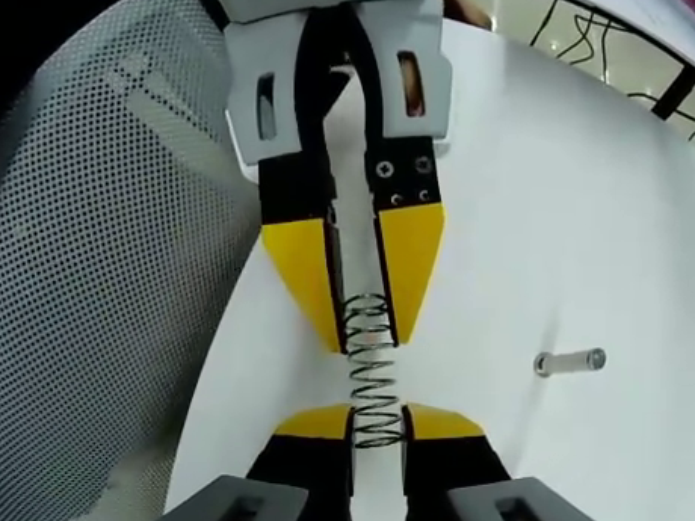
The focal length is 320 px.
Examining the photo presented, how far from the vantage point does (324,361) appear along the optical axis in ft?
0.589

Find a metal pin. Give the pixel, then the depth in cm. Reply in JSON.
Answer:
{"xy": [571, 363], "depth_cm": 13.2}

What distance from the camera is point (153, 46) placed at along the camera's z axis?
0.130 metres

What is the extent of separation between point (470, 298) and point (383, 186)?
0.383 ft

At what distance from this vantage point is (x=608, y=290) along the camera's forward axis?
18.1 cm

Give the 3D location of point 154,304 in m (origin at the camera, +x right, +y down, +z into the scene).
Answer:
(-0.127, 0.028, 0.182)

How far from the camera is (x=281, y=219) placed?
106 mm

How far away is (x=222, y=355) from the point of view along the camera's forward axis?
0.604 ft

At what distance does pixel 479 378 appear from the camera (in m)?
0.170

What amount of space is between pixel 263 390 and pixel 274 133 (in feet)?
0.467

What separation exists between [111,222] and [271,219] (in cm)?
11.7

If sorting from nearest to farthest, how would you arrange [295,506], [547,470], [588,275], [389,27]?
[295,506]
[389,27]
[547,470]
[588,275]

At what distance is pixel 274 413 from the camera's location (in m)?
0.170

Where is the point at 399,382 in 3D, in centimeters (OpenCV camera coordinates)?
(2.9, 7.0, 17.3)

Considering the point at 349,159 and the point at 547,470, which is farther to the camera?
the point at 349,159

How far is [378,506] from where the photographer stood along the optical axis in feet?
0.476

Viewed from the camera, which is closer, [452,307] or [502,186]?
[452,307]
